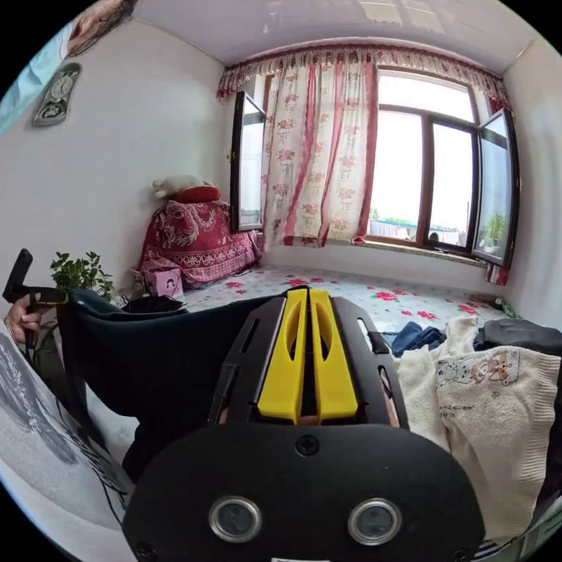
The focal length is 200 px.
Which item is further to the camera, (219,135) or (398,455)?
(219,135)

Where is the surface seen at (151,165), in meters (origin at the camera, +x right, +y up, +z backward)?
(-1.104, 0.980, -1.315)

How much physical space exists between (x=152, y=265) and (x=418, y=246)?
8.023 ft

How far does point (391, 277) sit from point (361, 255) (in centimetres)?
38.9

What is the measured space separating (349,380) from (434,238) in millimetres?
2325

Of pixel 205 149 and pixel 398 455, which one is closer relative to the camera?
pixel 398 455

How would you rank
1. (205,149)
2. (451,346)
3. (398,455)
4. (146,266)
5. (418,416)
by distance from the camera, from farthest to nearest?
(205,149)
(146,266)
(451,346)
(418,416)
(398,455)

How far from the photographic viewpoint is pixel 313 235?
74.32 inches

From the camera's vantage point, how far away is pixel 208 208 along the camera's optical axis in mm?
1536

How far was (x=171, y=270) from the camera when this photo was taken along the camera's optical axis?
4.148ft

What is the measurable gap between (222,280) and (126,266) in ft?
2.73

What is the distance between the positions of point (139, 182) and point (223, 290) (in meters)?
1.15

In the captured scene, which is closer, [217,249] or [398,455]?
[398,455]

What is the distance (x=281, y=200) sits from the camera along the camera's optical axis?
73.45 inches

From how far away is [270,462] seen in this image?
3.8 cm

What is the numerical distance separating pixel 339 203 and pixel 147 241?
1733 mm

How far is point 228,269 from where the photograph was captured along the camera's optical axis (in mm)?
1766

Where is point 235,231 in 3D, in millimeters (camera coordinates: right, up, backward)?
(-425, 461, -1778)

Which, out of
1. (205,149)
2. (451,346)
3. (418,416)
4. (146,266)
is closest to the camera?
(418,416)

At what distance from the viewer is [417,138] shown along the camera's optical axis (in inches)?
54.03

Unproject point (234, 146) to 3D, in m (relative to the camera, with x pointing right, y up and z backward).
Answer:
(-0.440, 1.213, -1.546)

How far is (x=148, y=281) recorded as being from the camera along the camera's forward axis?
4.048ft

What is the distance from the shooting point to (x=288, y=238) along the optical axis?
1.97 meters
